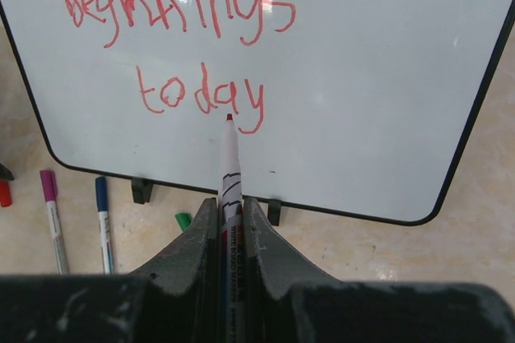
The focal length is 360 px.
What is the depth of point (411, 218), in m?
0.332
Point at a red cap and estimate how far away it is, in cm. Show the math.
Pixel: (2, 185)
Edges: (1, 181), (7, 207)
Apparent size = √((7 − 1)² + (207 − 181)²) = 27 px
Real size ≈ 3.4 cm
Depth = focal length × real size ÷ apparent size = 360 × 3.4 ÷ 27 = 45.3 cm
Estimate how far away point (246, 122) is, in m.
0.324
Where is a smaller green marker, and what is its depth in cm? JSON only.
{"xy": [181, 216], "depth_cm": 39.5}
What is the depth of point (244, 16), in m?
0.273
